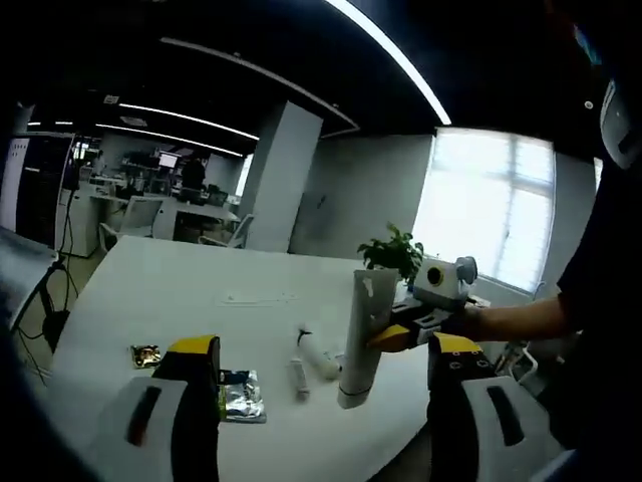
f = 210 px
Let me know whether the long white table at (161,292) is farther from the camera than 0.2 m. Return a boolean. True
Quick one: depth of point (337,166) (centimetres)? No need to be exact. The camera is 383 cm from point (337,166).
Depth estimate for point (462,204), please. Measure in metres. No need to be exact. The camera is 2.18 m from point (462,204).
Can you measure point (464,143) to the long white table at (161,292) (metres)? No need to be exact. Estimated: 3.20 m.
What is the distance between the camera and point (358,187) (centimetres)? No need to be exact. I'd estimate 339 cm.
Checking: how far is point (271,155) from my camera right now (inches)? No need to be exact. 113 in or so.
